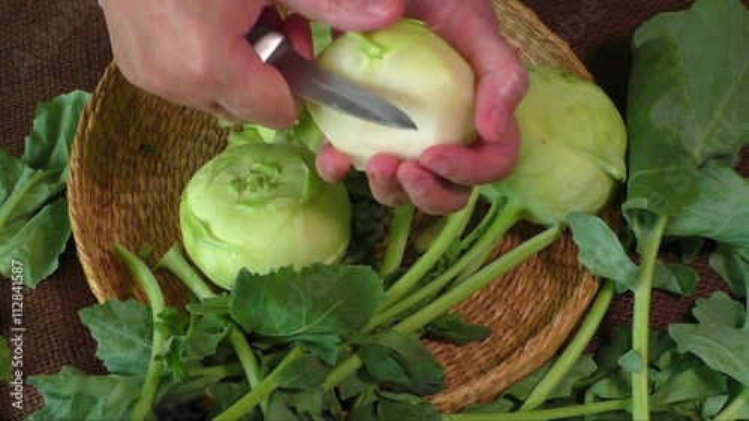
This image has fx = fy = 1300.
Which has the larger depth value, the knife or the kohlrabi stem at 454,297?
The kohlrabi stem.
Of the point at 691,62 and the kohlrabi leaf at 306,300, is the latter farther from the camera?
No.
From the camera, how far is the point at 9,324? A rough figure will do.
765 millimeters.
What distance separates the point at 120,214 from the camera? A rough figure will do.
751 millimeters.
